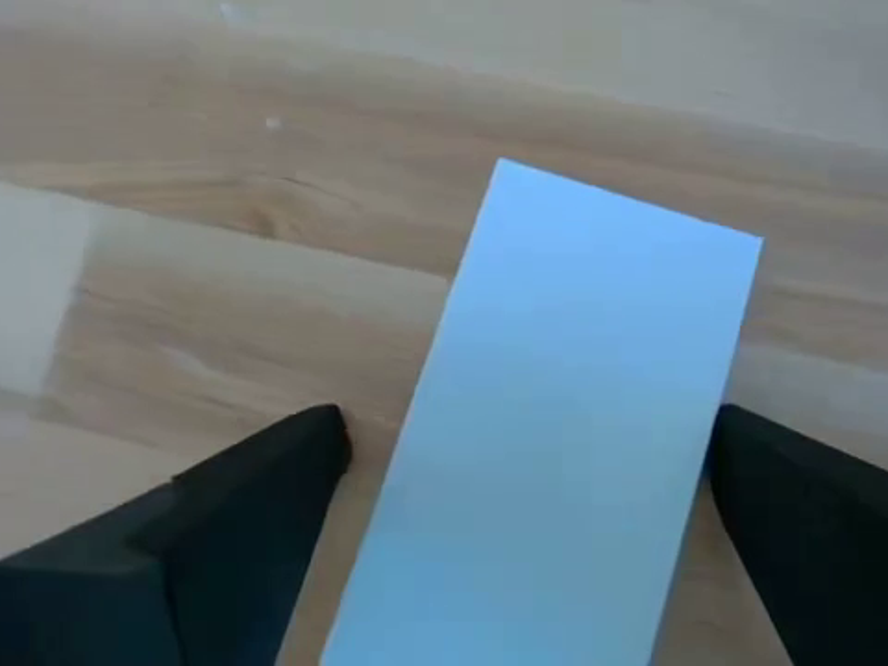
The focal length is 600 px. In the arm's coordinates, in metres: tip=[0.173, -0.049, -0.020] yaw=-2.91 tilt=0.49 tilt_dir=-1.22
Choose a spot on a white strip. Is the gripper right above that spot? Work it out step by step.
White strip: at (567, 426)
Going straight down, the gripper lands at: (526, 433)
Offset right in the picture ≈ 0.007 m
Offset up in the picture ≈ 0.002 m
Picture right, in the arm's axes = (cos(yaw), sin(yaw)) = (cos(-2.91), sin(-2.91)) = (-0.973, -0.230)
Picture up, in the arm's axes = (-sin(yaw), cos(yaw)) = (0.230, -0.973)
Move = offset right × picture right + offset up × picture up = 0.007 × (-0.973, -0.230) + 0.002 × (0.230, -0.973) = (-0.006, -0.004) m
New position = tip + move = (0.173, -0.049) + (-0.006, -0.004) = (0.167, -0.053) m
Length of the move = √((-0.006)² + (-0.004)²) = 0.007 m
Lined up (within 0.02 m)? 0.007 < 0.02, so yes
